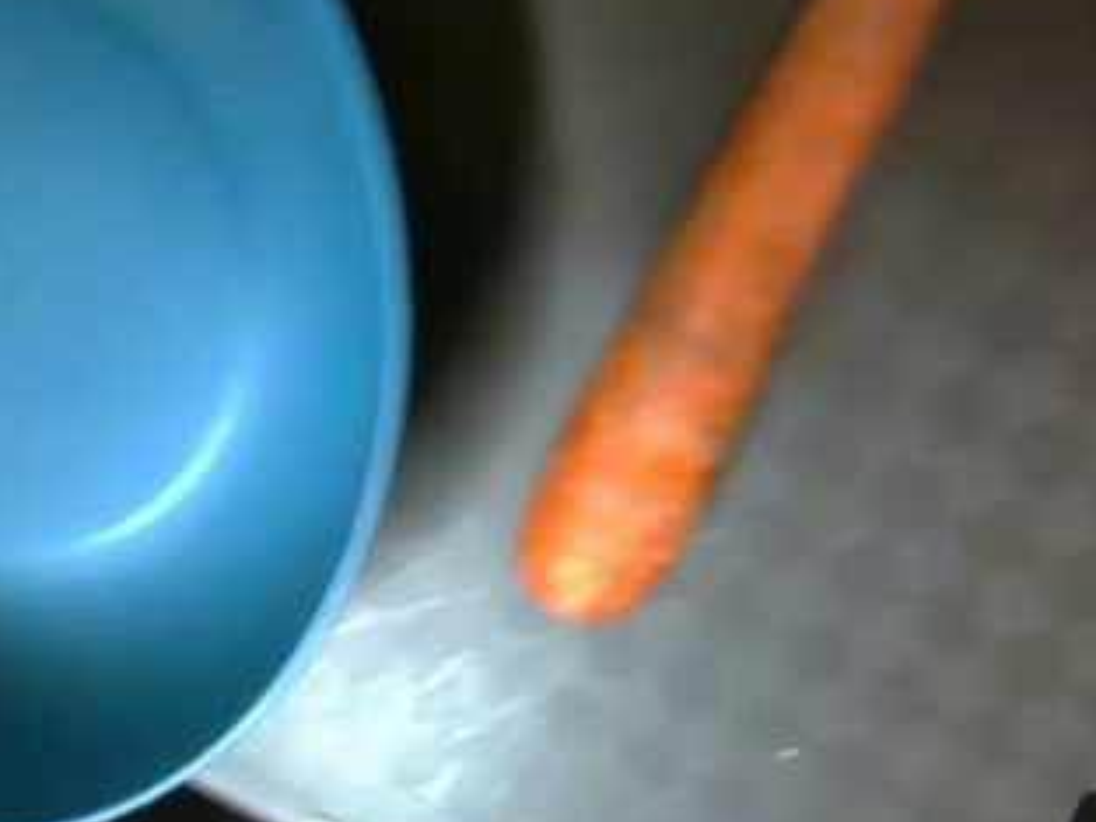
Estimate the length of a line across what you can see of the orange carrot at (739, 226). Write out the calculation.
Real size ~ 2.1 cm
Edges: (695, 203), (810, 263)
Size in the image = sqrt((810 - 695)**2 + (263 - 203)**2) = 130 px
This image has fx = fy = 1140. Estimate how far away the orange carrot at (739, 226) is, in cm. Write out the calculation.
Distance = focal length * real size / size in the image = 1140 * 2.1 / 130 = 18.4 cm
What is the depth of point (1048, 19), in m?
0.19
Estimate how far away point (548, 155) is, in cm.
20.7
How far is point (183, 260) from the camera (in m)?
0.22
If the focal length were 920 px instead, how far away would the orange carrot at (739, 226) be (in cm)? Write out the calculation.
Distance = focal length * real size / size in the image = 920 * 2.1 / 130 = 14.9 cm
